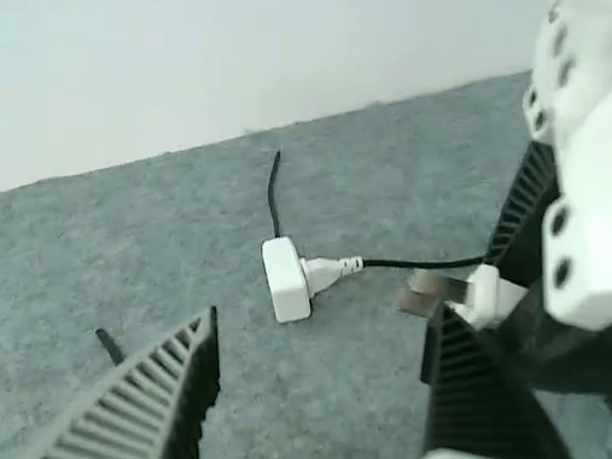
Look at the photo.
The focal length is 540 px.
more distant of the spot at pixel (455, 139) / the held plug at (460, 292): the spot at pixel (455, 139)
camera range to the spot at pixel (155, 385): 3.7 inches
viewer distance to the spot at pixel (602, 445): 10.2 inches
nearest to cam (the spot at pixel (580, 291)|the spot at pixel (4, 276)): the spot at pixel (580, 291)
